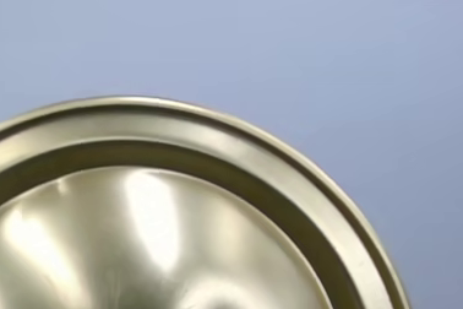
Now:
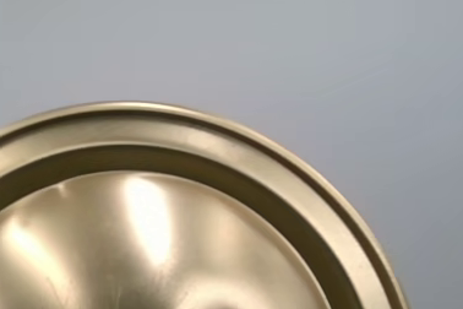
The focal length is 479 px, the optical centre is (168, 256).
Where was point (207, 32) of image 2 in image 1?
out of view
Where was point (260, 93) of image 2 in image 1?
[241, 25]
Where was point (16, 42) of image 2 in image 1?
out of view
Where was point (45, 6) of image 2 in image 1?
out of view
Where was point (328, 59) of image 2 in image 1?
out of view
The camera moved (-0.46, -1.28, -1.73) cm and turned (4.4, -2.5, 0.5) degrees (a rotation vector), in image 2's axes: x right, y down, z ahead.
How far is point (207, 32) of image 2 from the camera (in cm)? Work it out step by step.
Same point in image 1: out of view, so can't triangulate
Depth: about 33.5 cm
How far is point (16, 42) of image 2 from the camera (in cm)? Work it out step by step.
Same point in image 1: out of view, so can't triangulate
Depth: about 32.7 cm
